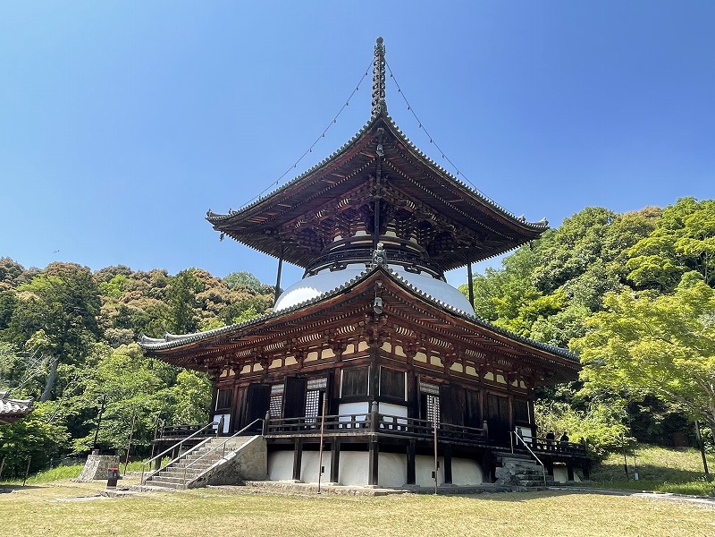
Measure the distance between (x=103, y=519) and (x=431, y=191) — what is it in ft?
48.5

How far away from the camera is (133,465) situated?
31.1m

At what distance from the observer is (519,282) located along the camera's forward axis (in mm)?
51562

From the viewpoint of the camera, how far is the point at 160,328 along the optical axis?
57906 millimetres

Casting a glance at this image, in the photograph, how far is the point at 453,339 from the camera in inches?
661

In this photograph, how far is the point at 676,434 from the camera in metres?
29.6

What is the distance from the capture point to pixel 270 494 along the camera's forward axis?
41.1 ft

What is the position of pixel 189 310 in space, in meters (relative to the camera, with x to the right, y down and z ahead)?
(-21.31, 5.28, 61.28)

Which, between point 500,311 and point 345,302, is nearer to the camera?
point 345,302

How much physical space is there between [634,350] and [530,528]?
335 inches

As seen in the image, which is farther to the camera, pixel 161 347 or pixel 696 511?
pixel 161 347

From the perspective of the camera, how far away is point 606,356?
15.6 m

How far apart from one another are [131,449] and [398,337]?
3080cm

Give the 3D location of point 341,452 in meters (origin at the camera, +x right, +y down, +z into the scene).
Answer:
(-0.48, 5.69, 14.94)

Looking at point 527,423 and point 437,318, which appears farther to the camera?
point 527,423

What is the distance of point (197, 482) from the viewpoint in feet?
44.7

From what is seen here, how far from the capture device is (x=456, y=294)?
20156 millimetres

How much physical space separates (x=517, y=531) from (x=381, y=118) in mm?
12358

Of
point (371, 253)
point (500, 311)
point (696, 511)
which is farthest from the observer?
point (500, 311)

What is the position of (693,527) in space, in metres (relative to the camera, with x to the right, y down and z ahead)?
(5.78, 4.45, 8.30)

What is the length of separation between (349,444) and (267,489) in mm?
2746

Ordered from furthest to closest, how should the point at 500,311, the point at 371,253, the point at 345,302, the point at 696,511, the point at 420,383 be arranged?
the point at 500,311
the point at 371,253
the point at 420,383
the point at 345,302
the point at 696,511

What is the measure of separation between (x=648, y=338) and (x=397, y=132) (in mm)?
10146
